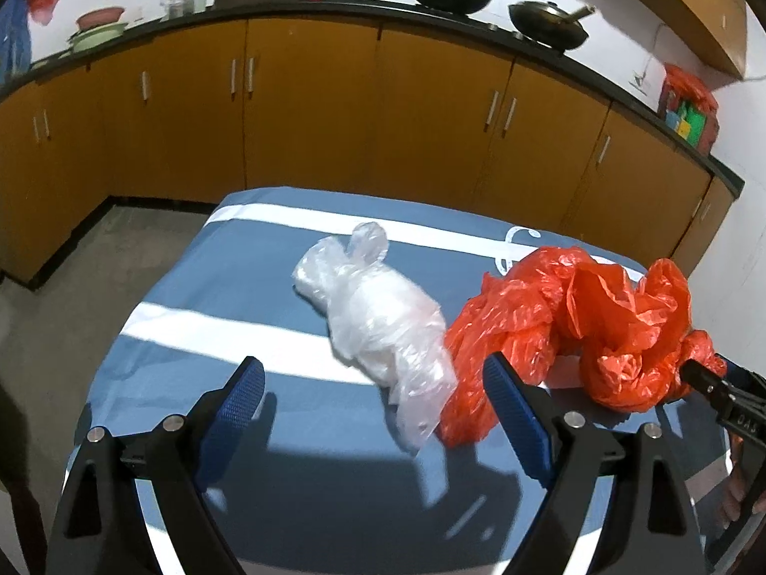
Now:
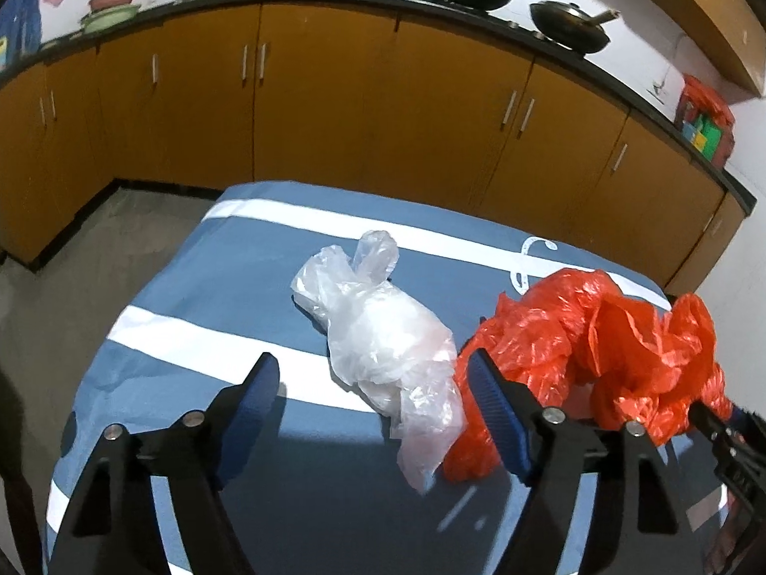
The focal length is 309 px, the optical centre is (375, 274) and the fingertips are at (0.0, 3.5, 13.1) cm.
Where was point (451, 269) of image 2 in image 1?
[441, 258]
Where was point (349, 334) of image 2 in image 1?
[347, 309]
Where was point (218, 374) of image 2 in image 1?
[226, 357]
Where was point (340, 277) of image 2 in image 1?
[336, 261]
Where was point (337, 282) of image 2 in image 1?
[334, 266]
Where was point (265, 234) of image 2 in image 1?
[265, 233]
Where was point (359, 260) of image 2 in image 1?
[352, 248]
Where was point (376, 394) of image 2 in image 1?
[374, 364]
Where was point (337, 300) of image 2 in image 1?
[334, 281]
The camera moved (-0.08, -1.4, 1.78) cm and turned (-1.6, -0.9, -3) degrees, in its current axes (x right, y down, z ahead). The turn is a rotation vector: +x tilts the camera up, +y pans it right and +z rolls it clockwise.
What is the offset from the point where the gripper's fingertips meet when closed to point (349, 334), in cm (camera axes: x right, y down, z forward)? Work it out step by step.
In image 1: (347, 309)
Lens distortion: small
Without the rotation = (347, 309) rotated by (1.6, 0.9, 3) degrees = (350, 299)
Shift in y = 299 - 334 = -35 px
Pixels from centre = 299 - 274 = 25 px
Depth = (focal length * move down - pixels from centre * move ahead) / shift = (309 * (-1.4) - 25 * 1.78) / (-35) = (-432.6 - 44.5) / (-35) = -477.1 / (-35) = 13.6 cm
Right of the camera = (x - centre x) * depth / focal length = (349 - 375) * 13.6 / 309 = -1.1 cm
Down from the camera = (y - centre y) * depth / focal length = (334 - 274) * 13.6 / 309 = 2.6 cm
Offset = (right, down, depth) - fingertips = (-1.1, 2.6, 13.6) - (0.0, 3.5, 13.1) = (-1.1, -0.9, 0.5) cm
Between the fingers? maybe
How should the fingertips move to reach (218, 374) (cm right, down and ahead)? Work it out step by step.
In image 1: (226, 357)
Lens distortion: too large to triangulate
Depth by eye ~ 13.9 cm
Right of the camera ~ -8.2 cm
Down from the camera ~ 5.2 cm
Offset = (right, down, depth) - fingertips = (-8.2, 5.2, 13.9) - (0.0, 3.5, 13.1) = (-8.2, 1.7, 0.8) cm
Between the fingers? no
